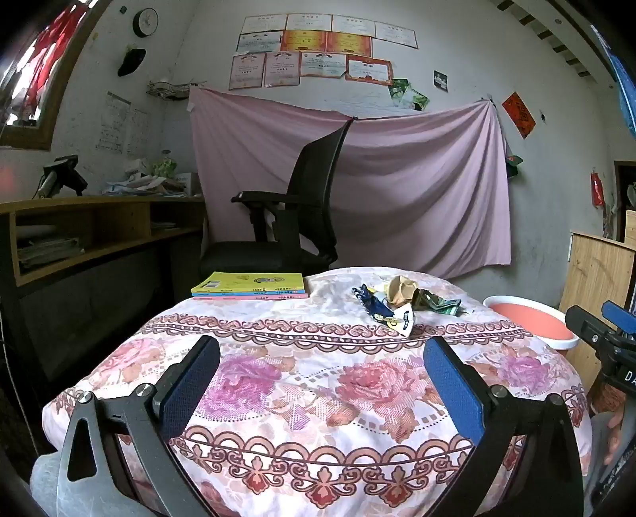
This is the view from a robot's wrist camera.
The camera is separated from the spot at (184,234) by 0.94 m.
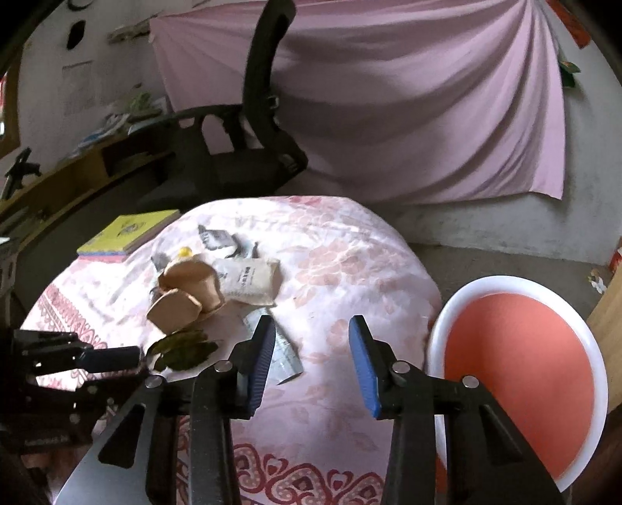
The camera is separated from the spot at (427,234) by 1.07 m.
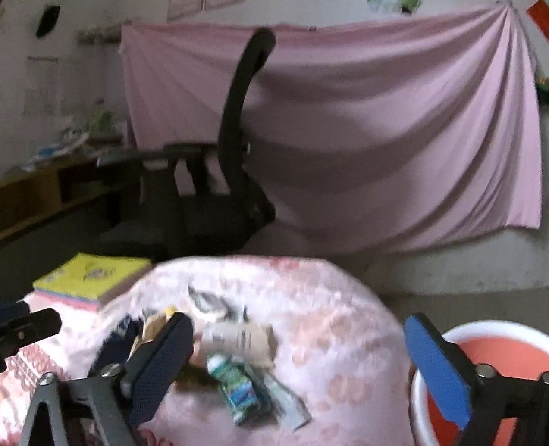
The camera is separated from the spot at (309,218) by 1.04 m.
